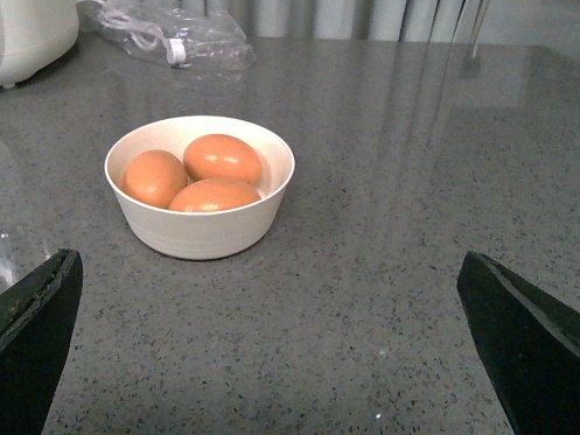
Measure the gap from the fingertips to the white bowl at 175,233. Answer in mm. Return JSON.
Answer: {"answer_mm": 165}
Measure the gap from the fingertips to the egg at 215,155. Answer in mm. Return JSON.
Answer: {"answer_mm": 219}
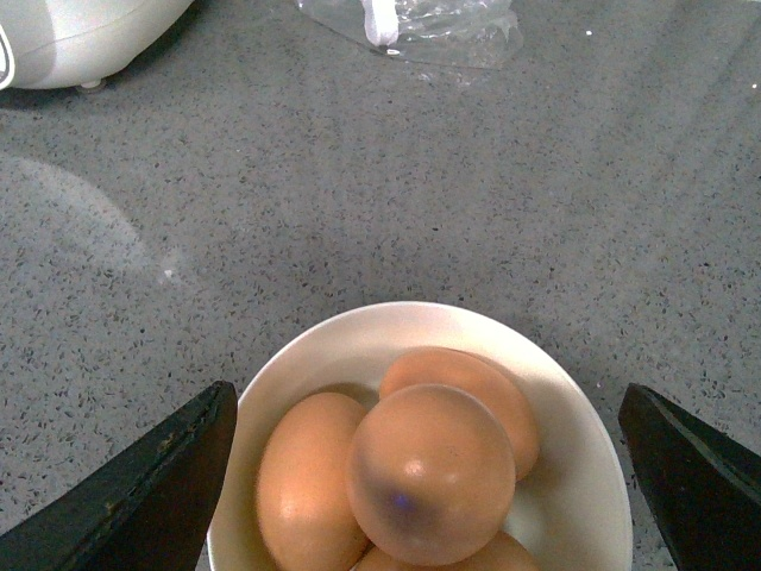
Measure the gap from the fingertips to the egg at 432,464. Answer in mm. Return JSON.
Answer: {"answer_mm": 15}
Measure the gap from the fingertips to the bowl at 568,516. Answer in mm. Return JSON.
Answer: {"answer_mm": 84}
